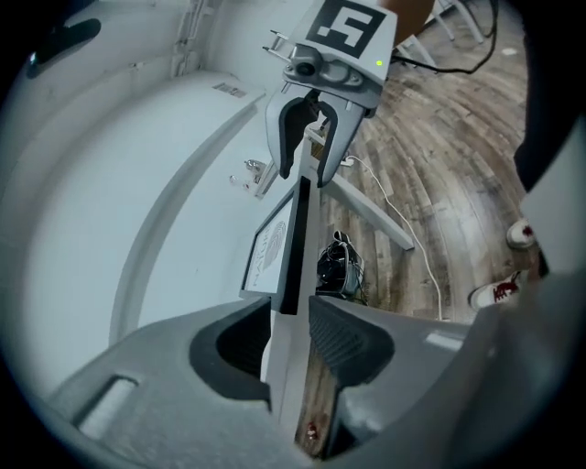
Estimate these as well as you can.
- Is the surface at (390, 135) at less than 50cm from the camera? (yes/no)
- no
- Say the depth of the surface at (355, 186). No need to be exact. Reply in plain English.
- Somewhere near 118cm.
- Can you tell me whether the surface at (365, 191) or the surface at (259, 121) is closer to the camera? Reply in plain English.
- The surface at (365, 191) sits closer.
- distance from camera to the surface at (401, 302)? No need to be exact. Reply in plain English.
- It's roughly 56cm from the lens.
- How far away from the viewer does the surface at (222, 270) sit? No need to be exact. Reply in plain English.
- 102cm from the camera.
